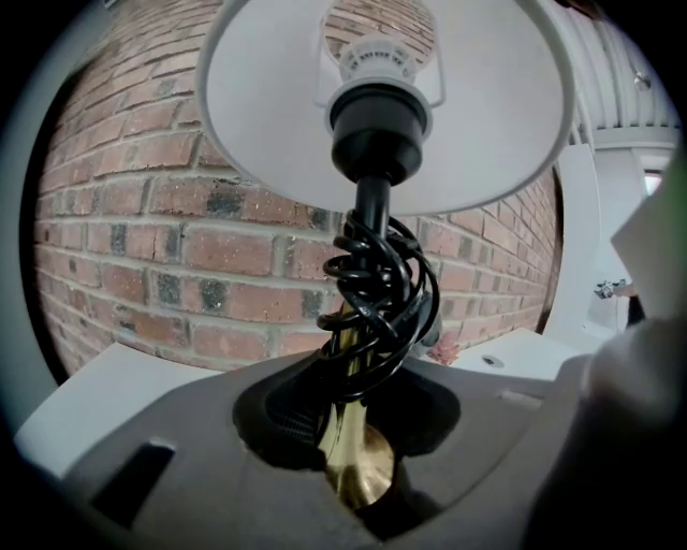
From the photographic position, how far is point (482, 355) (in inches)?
11.68

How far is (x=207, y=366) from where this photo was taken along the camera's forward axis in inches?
6.67

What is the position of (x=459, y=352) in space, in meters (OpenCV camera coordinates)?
(0.269, 0.186, 0.309)

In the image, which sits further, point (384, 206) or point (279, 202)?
point (279, 202)

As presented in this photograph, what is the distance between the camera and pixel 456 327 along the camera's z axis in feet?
0.972

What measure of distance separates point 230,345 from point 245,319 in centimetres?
4.6

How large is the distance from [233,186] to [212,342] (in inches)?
7.65

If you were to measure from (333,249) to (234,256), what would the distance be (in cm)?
11.5

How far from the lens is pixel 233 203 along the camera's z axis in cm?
15.0

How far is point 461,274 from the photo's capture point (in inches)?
10.63

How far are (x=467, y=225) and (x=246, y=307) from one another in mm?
381

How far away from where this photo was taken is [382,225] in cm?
6.9

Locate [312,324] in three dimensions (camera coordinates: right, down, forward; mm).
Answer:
(-41, 67, 203)

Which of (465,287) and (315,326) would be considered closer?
(315,326)

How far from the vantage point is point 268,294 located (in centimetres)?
18.0

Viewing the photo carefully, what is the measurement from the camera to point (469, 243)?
0.265 meters

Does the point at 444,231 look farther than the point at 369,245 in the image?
Yes
